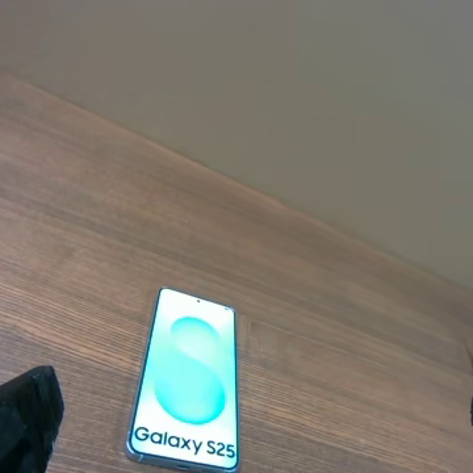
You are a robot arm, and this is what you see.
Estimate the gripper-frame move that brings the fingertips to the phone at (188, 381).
Left 58 millimeters, then down 146 millimeters, then forward 149 millimeters
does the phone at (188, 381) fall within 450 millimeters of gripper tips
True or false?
True
